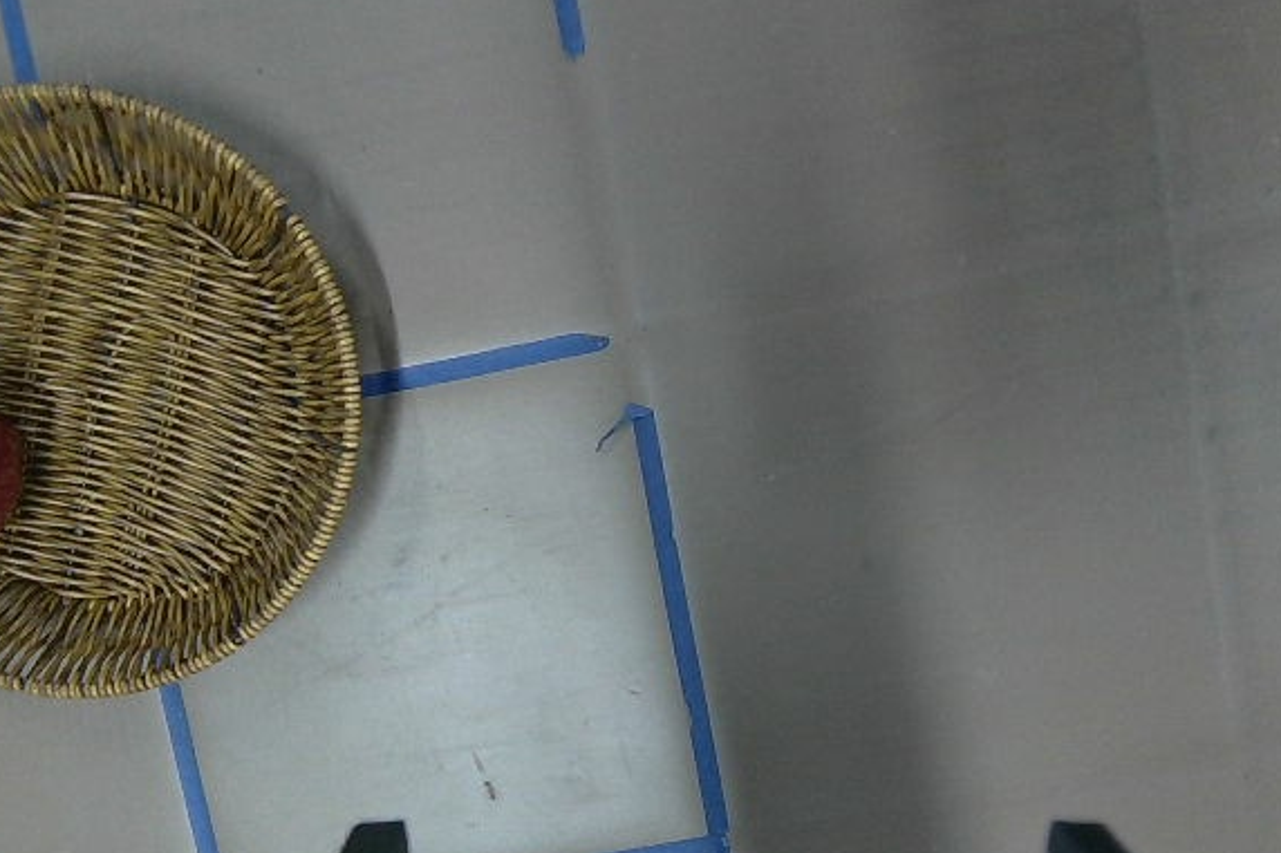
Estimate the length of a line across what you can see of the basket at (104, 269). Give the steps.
Real size: about 24.2 cm
Edge pixels: (128, 99), (128, 690)
Size in pixels = 690 - 99 = 591 px
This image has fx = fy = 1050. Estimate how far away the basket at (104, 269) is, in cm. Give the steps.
Depth = focal length * real size / size in pixels = 1050 * 24.2 / 591 = 43.0 cm
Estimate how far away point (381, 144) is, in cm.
44.9
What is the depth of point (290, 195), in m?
0.452
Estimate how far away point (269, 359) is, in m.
0.458
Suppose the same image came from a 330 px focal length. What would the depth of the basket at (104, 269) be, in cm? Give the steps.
Depth = focal length * real size / size in pixels = 330 * 24.2 / 591 = 13.5 cm
